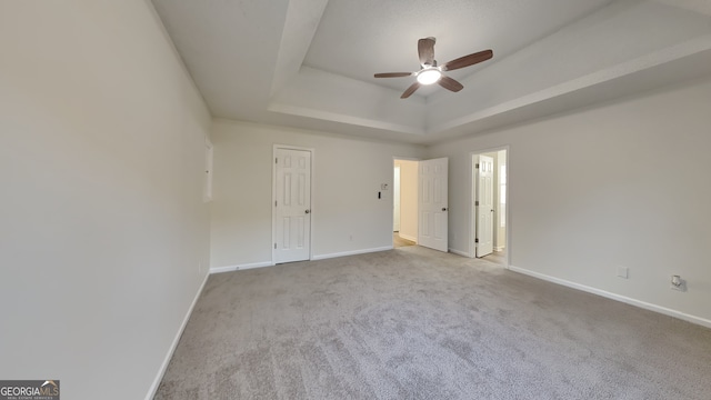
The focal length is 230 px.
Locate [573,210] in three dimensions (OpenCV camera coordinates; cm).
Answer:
(293, 14, 313)

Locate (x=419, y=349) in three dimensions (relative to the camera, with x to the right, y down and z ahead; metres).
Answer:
(0.51, 1.20, 1.87)

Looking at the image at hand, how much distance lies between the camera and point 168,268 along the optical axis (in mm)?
1760

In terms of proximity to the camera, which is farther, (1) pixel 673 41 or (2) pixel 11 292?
(1) pixel 673 41

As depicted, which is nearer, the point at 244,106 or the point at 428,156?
the point at 244,106

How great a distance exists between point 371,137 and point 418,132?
0.90 meters

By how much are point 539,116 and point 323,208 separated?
12.0 feet

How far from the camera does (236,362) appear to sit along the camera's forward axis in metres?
1.71

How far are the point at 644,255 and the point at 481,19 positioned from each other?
3130mm

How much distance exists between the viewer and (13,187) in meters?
0.63

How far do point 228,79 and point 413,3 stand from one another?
197cm

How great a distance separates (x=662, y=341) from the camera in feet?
6.52

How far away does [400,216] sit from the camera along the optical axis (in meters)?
6.52

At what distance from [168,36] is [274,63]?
30.4 inches

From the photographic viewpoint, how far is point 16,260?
2.10 feet

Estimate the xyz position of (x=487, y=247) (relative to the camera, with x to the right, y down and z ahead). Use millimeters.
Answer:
(2679, 961, 4750)

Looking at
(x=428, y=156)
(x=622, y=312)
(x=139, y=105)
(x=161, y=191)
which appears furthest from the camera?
(x=428, y=156)

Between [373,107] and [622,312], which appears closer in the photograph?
[622,312]

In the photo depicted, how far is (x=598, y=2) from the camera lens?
2.20 metres

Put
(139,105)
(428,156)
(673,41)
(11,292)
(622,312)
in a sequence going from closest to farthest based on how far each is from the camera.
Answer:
(11,292), (139,105), (673,41), (622,312), (428,156)

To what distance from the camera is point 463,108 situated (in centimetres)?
374

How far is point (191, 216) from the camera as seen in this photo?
2.40 m

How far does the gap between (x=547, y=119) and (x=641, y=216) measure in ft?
5.22
